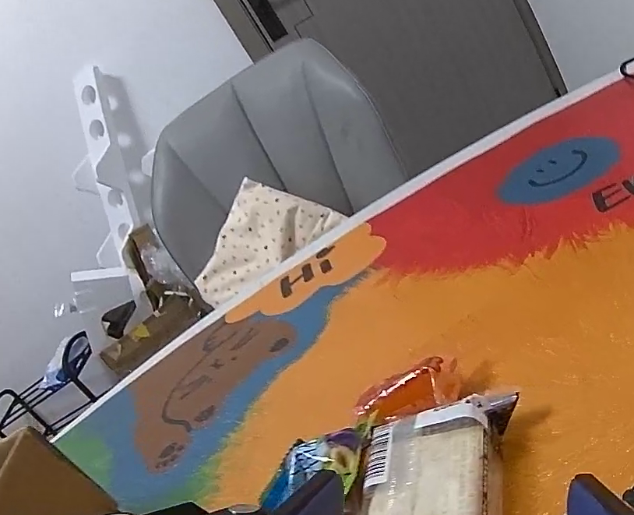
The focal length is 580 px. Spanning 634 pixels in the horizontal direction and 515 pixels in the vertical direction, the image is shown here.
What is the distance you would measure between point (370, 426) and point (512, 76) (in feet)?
6.29

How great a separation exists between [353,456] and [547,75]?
1.99 metres

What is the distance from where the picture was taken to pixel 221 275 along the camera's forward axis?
105.8 centimetres

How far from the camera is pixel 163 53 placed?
1.83 metres

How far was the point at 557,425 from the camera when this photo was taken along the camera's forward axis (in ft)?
0.71

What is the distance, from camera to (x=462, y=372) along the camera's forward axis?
11.09 inches

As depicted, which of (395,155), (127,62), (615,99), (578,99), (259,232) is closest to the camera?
(615,99)

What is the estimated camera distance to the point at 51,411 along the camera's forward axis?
89.66 inches

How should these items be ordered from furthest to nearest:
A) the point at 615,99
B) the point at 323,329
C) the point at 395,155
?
the point at 395,155
the point at 615,99
the point at 323,329

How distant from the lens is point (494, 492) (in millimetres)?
196

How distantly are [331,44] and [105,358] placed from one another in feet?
4.14

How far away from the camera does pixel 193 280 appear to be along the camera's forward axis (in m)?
1.10

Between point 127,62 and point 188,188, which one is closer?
point 188,188

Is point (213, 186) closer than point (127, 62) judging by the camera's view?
Yes

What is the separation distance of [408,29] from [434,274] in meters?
1.67

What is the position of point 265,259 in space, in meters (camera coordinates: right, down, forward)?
(-0.092, 0.001, 1.052)

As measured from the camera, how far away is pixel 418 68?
6.207 feet

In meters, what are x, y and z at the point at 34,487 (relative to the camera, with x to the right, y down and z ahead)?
(-0.166, 0.118, 0.282)

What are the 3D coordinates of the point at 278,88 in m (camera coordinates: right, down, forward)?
(-0.081, -0.316, 1.063)

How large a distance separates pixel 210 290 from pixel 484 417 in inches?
34.55

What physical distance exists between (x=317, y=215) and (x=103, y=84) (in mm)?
1171

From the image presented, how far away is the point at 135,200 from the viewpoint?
6.272 ft
